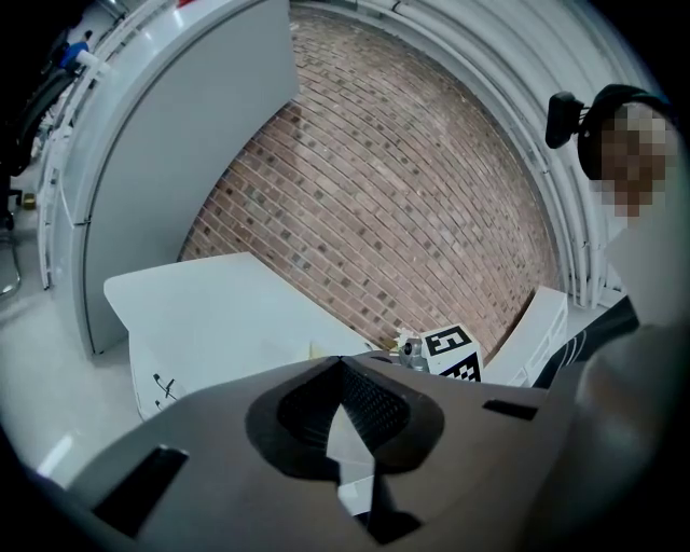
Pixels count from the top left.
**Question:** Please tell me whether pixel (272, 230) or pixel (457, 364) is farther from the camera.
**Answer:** pixel (272, 230)

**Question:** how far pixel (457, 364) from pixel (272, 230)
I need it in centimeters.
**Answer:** 76.6

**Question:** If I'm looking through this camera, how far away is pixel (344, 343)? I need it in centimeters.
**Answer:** 62.1

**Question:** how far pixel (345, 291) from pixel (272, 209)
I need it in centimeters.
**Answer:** 51.0

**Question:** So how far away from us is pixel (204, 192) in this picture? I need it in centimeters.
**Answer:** 52.7

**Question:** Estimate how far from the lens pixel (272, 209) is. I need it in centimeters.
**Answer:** 66.9

